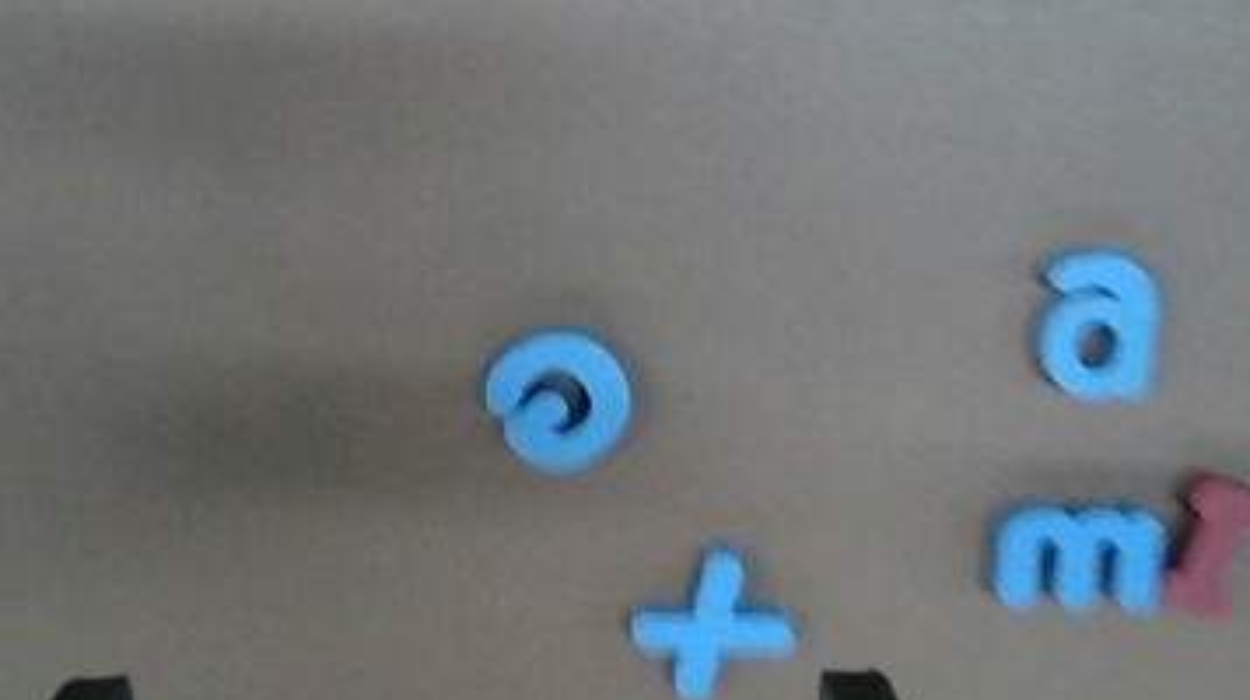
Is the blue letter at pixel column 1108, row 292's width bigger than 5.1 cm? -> no
